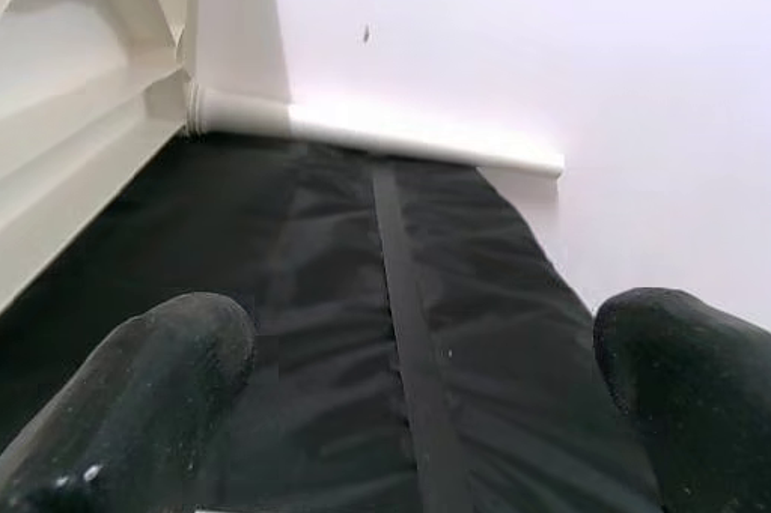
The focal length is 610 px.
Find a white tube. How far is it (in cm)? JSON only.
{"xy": [213, 109], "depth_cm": 54.6}
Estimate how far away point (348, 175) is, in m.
0.508
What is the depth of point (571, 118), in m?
0.520
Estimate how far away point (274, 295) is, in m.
0.328
